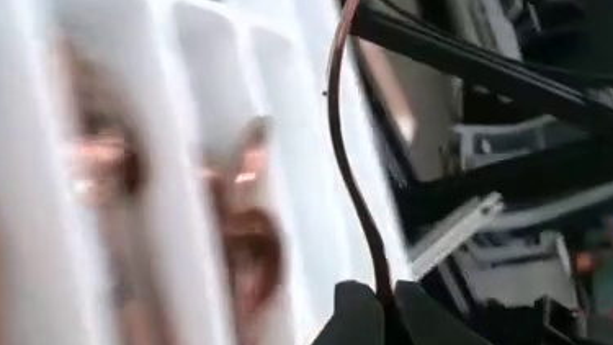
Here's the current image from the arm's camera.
### Distance between the spot at pixel column 120, row 211 and the spot at pixel column 234, row 62 please
Report lengths in mm. Tell me briefly.
107 mm

### How far into the scene is the spot at pixel column 120, row 211, counting from the camera, in mm? Tell me briefly.
227 mm, roughly.

### Range to the spot at pixel column 450, row 215, in mm? Tell me briefly.
Estimated at 514 mm.

### Depth to the spot at pixel column 221, row 120, please. Report lengths in mm. Tell me briefly.
Roughly 288 mm.

### the spot at pixel column 448, row 12 further than 1000 mm from cam
Return a boolean.
false

